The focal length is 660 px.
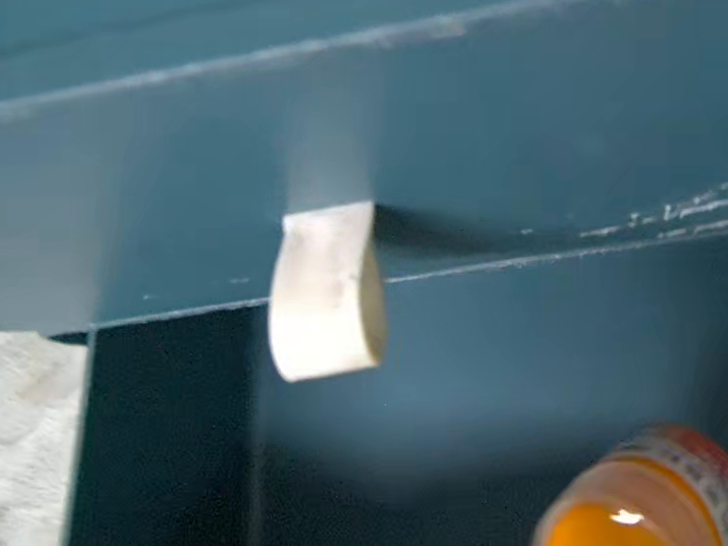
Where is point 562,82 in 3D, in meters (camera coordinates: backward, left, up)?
(-0.058, -0.018, 0.017)

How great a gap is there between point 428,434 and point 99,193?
140mm

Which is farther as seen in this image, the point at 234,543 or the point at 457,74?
the point at 234,543

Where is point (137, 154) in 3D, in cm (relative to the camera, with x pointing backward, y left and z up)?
(-7.9, 2.2, 1.2)

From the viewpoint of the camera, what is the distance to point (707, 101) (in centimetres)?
6.1

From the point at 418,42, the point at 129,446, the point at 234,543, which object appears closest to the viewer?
the point at 418,42

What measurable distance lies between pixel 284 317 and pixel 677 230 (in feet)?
0.209

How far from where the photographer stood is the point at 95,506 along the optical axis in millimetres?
181

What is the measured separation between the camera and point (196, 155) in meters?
0.078

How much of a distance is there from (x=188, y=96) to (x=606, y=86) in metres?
0.039

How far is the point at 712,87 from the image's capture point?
58mm

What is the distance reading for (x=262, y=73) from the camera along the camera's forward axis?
63 millimetres

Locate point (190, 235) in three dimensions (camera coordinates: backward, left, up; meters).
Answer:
(-0.111, 0.023, 0.006)

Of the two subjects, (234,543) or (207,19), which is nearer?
(207,19)

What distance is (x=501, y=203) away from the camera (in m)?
0.095

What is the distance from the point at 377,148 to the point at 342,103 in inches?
0.48

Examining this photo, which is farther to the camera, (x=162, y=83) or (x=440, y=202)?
(x=440, y=202)

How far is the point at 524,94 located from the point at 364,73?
15mm

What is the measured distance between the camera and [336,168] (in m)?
0.084

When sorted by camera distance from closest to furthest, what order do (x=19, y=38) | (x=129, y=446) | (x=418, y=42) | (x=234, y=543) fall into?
(x=418, y=42) → (x=19, y=38) → (x=129, y=446) → (x=234, y=543)

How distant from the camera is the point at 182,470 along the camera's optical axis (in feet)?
0.669

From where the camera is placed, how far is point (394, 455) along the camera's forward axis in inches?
8.47

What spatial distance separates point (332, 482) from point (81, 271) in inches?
4.72
